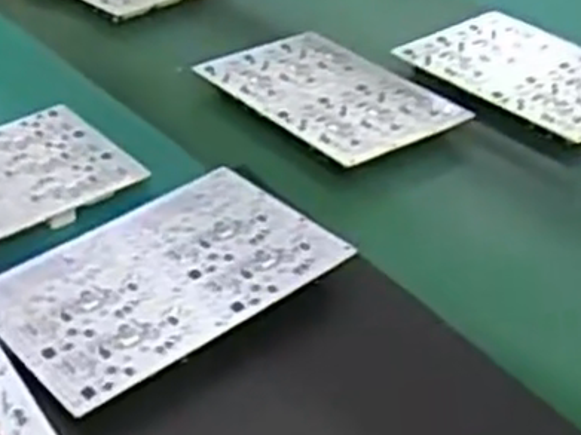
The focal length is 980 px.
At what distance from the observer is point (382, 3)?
3.268 feet

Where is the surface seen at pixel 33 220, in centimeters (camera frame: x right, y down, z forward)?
(-17.9, 0.2, 67.4)

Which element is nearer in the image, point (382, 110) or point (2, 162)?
point (2, 162)

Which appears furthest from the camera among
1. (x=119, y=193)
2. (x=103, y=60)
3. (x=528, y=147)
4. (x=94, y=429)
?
(x=103, y=60)

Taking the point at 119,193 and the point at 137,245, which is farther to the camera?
the point at 119,193

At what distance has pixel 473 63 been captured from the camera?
2.855 ft

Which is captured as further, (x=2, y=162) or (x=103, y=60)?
(x=103, y=60)

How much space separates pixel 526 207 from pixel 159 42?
381 millimetres

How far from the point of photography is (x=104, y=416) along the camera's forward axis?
520 millimetres

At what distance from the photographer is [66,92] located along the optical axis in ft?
2.881

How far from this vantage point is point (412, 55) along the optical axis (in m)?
0.882

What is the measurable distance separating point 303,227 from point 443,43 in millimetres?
329

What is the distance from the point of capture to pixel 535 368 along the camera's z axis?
0.591m

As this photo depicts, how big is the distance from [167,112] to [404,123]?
20.5cm

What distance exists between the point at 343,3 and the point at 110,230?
0.441 metres

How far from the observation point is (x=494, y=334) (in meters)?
0.621

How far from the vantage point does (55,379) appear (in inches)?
20.94

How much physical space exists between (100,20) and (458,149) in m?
0.390

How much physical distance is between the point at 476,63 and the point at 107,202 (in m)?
0.363

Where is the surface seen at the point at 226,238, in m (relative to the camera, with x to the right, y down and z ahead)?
(-0.042, 0.013, 0.636)

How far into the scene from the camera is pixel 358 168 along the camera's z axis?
2.461 feet

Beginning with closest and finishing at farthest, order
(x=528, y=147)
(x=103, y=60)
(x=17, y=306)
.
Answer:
(x=17, y=306), (x=528, y=147), (x=103, y=60)

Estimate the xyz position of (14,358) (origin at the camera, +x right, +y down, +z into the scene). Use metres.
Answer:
(-0.155, 0.079, 0.543)
